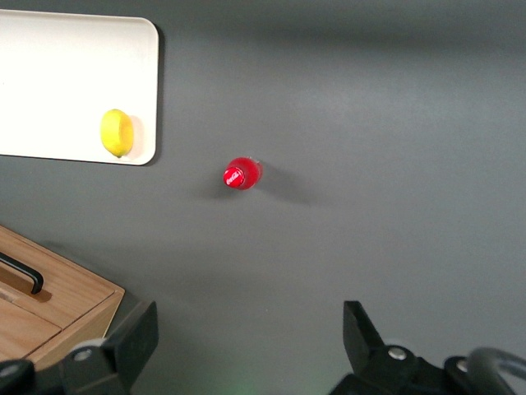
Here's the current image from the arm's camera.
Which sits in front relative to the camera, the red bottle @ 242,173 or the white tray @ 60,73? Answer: The red bottle.
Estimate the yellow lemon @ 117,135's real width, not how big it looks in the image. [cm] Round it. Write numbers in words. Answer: Six centimetres.
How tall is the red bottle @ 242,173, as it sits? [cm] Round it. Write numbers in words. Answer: Eighteen centimetres.
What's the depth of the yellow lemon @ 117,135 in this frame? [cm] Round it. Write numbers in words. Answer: Fifty-four centimetres.
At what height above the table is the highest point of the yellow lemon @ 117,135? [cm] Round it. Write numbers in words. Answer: Six centimetres.
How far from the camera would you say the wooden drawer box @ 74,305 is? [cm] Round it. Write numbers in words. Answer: Fifty-five centimetres.
